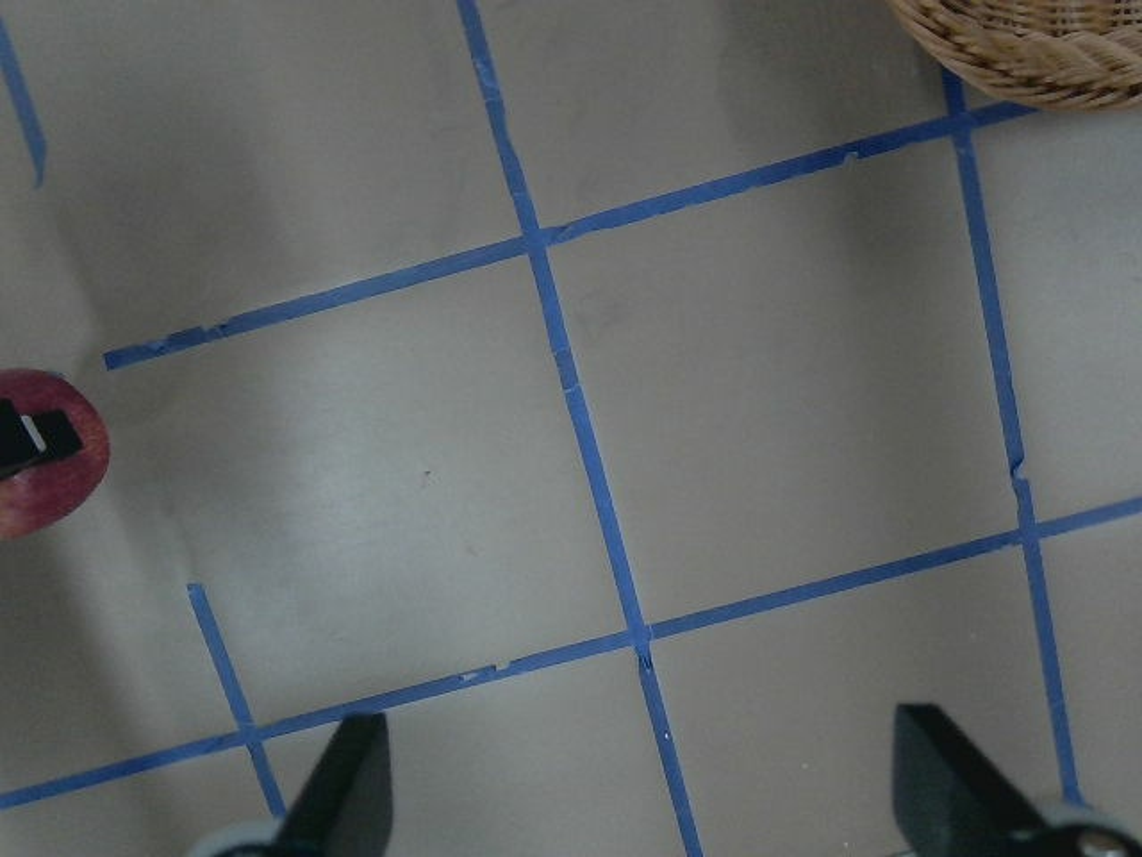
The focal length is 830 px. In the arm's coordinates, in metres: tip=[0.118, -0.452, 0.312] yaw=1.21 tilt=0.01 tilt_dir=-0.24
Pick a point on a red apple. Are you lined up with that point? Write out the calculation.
Red apple: at (45, 491)
Spot straight below the gripper: (596, 461)
Error right in the picture: about -0.268 m
Error up in the picture: about 0.006 m, ignoring height (the point only appears below the landing spot because of the viewpoint)
Picture right, in the arm's axes = (cos(yaw), sin(yaw)) = (cos(1.21), sin(1.21)) = (0.353, 0.936)
Picture up, in the arm's axes = (-sin(yaw), cos(yaw)) = (-0.936, 0.353)
Move = error right * picture right + error up * picture up = -0.268 * (0.353, 0.936) + 0.006 * (-0.936, 0.353) = (-0.100, -0.249) m
New position = tip + move = (0.118, -0.452) + (-0.100, -0.249) = (0.018, -0.701) m
Distance to move = sqrt((-0.100)^2 + (-0.249)^2) = 0.268 m
Lined up (within 0.02 m)? 0.268 >= 0.02, so no
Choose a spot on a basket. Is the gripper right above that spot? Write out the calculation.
Basket: at (1060, 54)
Spot straight below the gripper: (596, 461)
Error right in the picture: about 0.229 m
Error up in the picture: about 0.203 m
Picture right, in the arm's axes = (cos(yaw), sin(yaw)) = (cos(1.21), sin(1.21)) = (0.353, 0.936)
Picture up, in the arm's axes = (-sin(yaw), cos(yaw)) = (-0.936, 0.353)
Move = error right * picture right + error up * picture up = 0.229 * (0.353, 0.936) + 0.203 * (-0.936, 0.353) = (-0.109, 0.286) m
New position = tip + move = (0.118, -0.452) + (-0.109, 0.286) = (0.009, -0.166) m
Distance to move = sqrt((-0.109)^2 + 0.286^2) = 0.306 m
Lined up (within 0.02 m)? 0.306 >= 0.02, so no
